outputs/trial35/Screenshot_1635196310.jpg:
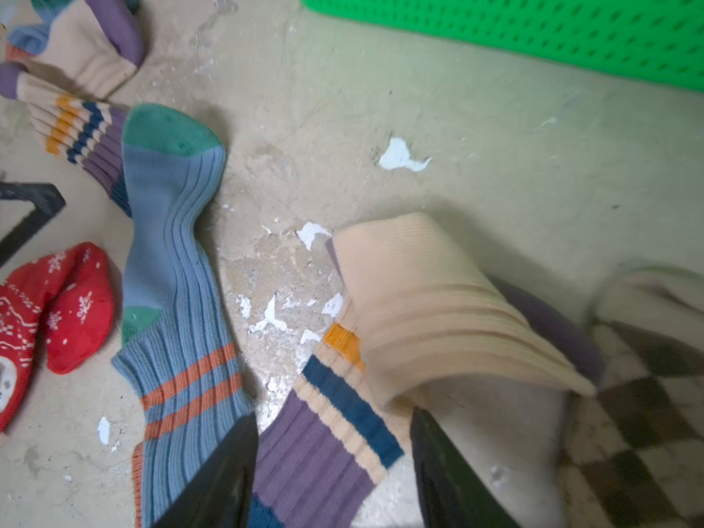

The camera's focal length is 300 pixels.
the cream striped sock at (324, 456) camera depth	6.3 inches.
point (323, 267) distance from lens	7.4 inches.
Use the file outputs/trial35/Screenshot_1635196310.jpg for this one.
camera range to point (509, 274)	6.4 inches.
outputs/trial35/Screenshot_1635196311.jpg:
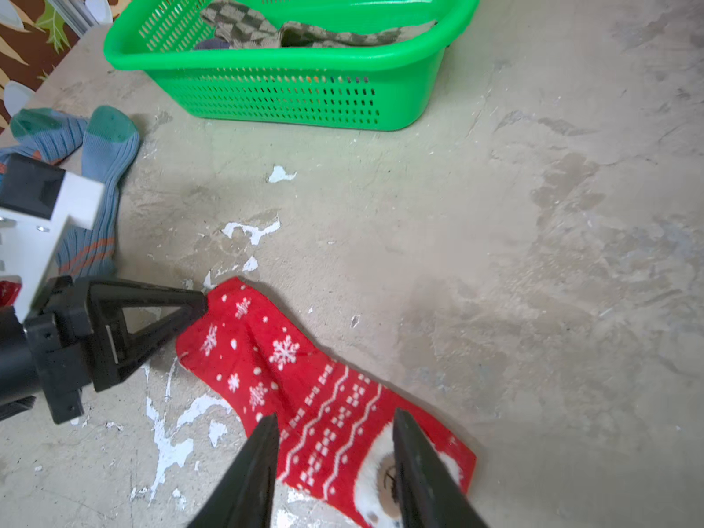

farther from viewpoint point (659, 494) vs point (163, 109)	Point (163, 109).
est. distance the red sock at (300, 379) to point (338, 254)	3.9 inches.
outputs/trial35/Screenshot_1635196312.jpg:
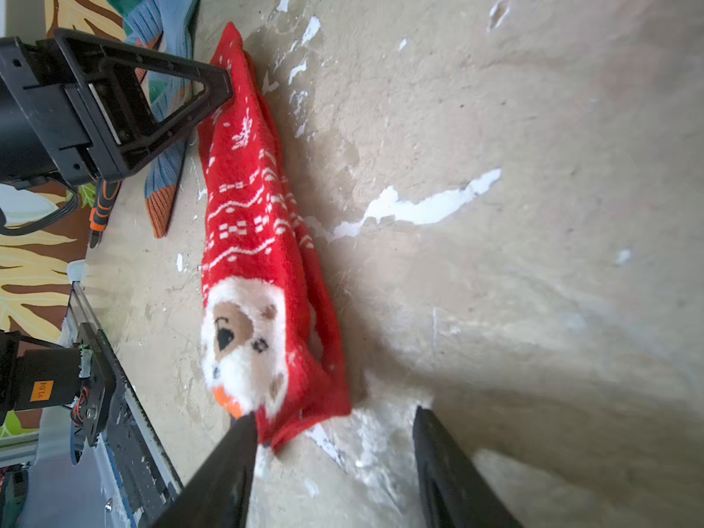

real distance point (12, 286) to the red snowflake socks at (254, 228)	26.1 inches.
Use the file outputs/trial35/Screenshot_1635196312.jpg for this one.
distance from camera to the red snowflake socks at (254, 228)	5.3 inches.
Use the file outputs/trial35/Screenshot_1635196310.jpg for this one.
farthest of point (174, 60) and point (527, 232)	Point (174, 60).
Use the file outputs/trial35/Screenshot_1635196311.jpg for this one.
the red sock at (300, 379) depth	8.2 inches.
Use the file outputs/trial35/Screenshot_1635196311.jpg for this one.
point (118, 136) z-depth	14.7 inches.
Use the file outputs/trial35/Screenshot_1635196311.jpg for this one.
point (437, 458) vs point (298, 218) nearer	Point (437, 458).
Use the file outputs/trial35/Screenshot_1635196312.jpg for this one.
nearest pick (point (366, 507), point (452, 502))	Point (452, 502).
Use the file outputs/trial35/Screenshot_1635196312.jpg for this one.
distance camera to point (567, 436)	3.1 inches.
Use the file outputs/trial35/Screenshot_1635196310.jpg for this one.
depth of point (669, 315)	5.4 inches.
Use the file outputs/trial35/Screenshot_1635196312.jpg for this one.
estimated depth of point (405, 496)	3.9 inches.
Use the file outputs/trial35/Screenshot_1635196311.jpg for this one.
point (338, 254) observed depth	10.1 inches.
